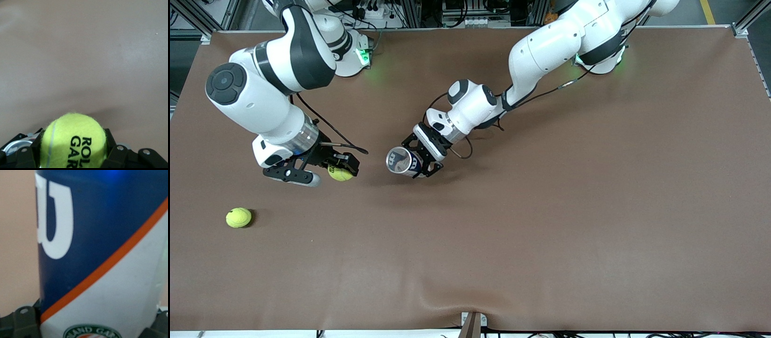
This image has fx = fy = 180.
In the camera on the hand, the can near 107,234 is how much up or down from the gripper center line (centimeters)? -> Up 7.0 centimeters.
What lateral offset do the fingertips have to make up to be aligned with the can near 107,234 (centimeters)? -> Right 1.0 centimeters.
